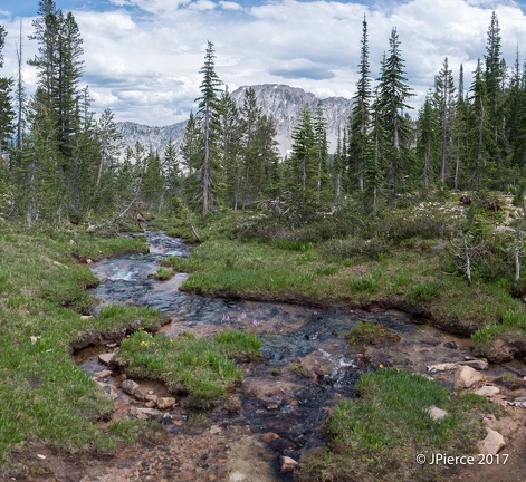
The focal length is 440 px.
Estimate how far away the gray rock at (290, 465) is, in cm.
706.2
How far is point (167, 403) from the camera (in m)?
9.000
